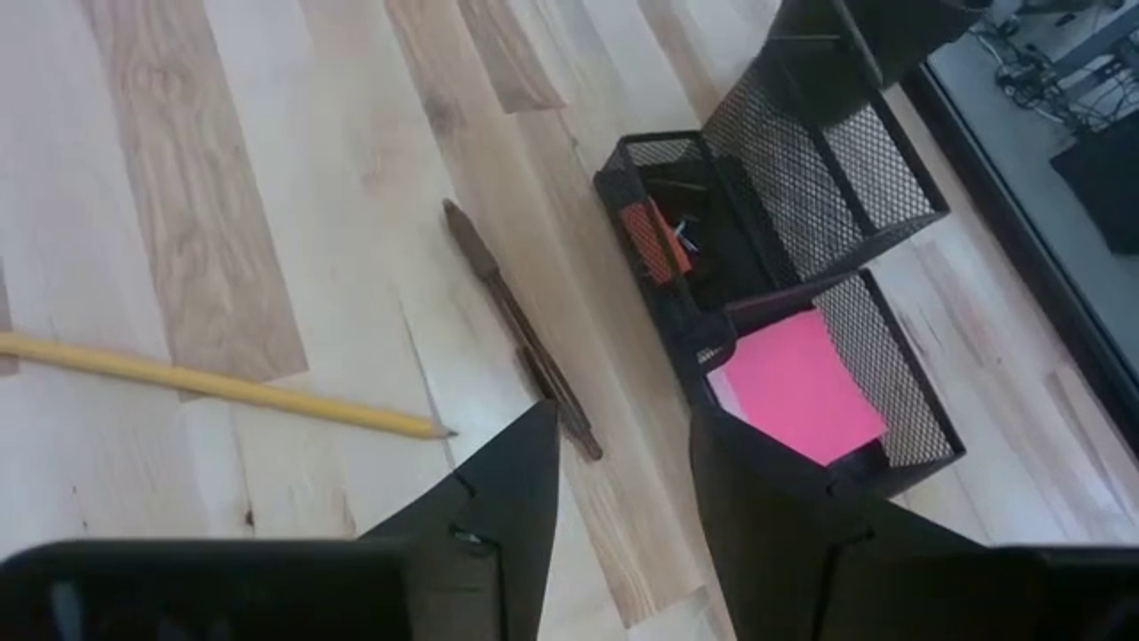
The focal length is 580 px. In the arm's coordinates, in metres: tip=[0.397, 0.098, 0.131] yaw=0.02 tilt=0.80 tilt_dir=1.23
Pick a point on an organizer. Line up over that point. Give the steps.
Organizer: at (757, 203)
Spot straight below the gripper: (475, 495)
Error right in the image ≈ 0.129 m
Error up in the image ≈ 0.145 m
Image right, in the arm's axes = (cos(yaw), sin(yaw)) = (cos(0.02), sin(0.02)) = (1.000, 0.020)
Image up, in the arm's axes = (-sin(yaw), cos(yaw)) = (-0.020, 1.000)
Move = error right × image right + error up × image up = 0.129 × (1.000, 0.020) + 0.145 × (-0.020, 1.000) = (0.126, 0.148) m
Goal = tip + move = (0.397, 0.098) + (0.126, 0.148) = (0.523, 0.246) m
Length of the move = √(0.126² + 0.148²) = 0.194 m
Lined up to begin with (within 0.02 m)? 0.194 ≥ 0.02, so no
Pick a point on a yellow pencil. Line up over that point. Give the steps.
Yellow pencil: at (96, 362)
Spot straight below the gripper: (475, 495)
Error right in the image ≈ -0.143 m
Error up in the image ≈ 0.042 m
Image right, in the arm's axes = (cos(yaw), sin(yaw)) = (cos(0.02), sin(0.02)) = (1.000, 0.020)
Image up, in the arm's axes = (-sin(yaw), cos(yaw)) = (-0.020, 1.000)
Move = error right × image right + error up × image up = -0.143 × (1.000, 0.020) + 0.042 × (-0.020, 1.000) = (-0.144, 0.039) m
Goal = tip + move = (0.397, 0.098) + (-0.144, 0.039) = (0.253, 0.137) m
Length of the move = √((-0.144)² + 0.039²) = 0.149 m
Lined up to begin with (within 0.02 m)? 0.149 ≥ 0.02, so no
